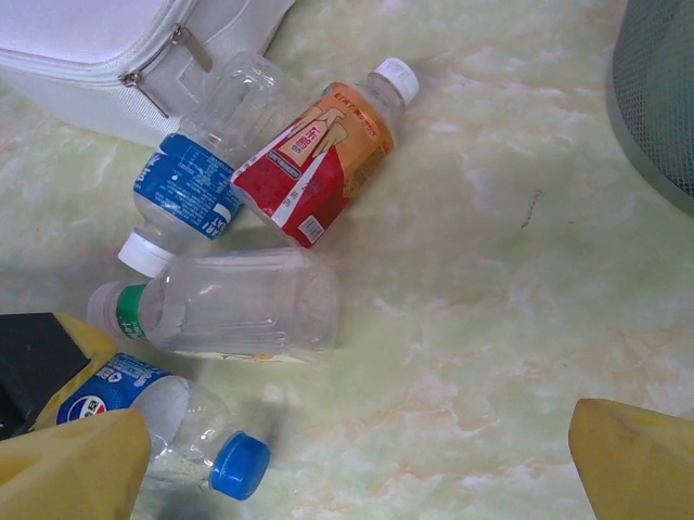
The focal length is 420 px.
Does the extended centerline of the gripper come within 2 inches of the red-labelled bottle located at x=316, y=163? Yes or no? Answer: yes
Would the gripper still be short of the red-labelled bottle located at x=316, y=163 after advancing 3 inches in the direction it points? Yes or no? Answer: yes
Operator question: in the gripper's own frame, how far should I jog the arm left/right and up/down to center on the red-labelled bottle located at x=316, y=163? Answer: left by 0.8 inches; up by 0.8 inches
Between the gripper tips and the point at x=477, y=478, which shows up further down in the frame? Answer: the point at x=477, y=478
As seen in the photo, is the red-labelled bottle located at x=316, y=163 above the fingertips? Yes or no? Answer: yes
